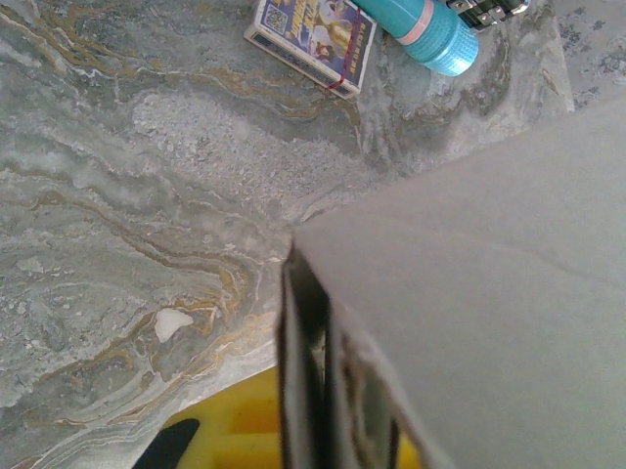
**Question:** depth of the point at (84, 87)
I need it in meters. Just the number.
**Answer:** 0.196

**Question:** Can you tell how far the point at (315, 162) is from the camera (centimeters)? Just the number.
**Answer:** 28.1

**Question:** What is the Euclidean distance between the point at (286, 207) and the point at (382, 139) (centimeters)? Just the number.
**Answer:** 11.0

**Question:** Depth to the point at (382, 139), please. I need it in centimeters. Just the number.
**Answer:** 31.9

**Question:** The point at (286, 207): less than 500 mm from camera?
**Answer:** Yep.

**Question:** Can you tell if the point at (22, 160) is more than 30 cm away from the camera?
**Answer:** Nope.

